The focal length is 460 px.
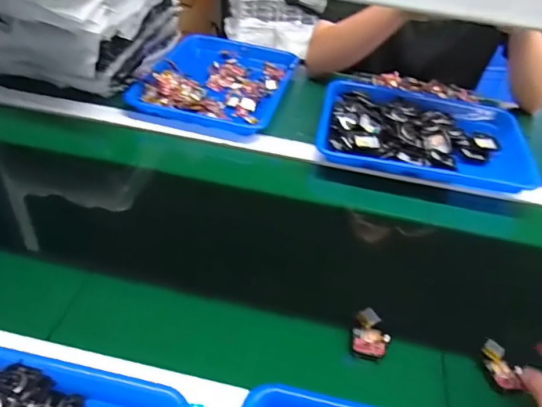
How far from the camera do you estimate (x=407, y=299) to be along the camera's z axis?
1.459 m

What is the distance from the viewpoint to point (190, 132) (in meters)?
0.754

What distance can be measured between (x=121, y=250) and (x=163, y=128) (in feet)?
1.346

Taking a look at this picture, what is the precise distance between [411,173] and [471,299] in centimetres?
93.9

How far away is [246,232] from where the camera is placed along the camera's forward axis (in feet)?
3.735

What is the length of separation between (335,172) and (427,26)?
42.1 centimetres

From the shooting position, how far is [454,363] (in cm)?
48.9

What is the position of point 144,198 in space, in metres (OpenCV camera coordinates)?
(-0.289, -0.010, 1.040)

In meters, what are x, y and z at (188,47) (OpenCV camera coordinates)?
(-0.171, -0.322, 0.966)

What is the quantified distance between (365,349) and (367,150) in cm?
33.0

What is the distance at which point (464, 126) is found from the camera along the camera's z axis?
2.634 feet

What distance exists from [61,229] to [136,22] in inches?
18.50

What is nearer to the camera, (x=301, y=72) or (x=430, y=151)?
(x=430, y=151)

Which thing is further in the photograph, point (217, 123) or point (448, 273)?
point (448, 273)

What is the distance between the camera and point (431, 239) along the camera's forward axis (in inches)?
56.78

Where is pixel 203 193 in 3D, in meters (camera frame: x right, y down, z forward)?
(-0.160, -0.023, 1.078)

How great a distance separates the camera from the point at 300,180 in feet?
2.527

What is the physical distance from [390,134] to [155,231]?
0.595 m

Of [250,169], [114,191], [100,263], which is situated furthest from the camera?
[100,263]

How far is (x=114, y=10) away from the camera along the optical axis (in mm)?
689

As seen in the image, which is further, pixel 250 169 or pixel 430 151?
pixel 250 169

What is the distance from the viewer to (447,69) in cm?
98.3

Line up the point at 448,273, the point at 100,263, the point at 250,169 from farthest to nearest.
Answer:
the point at 448,273, the point at 100,263, the point at 250,169
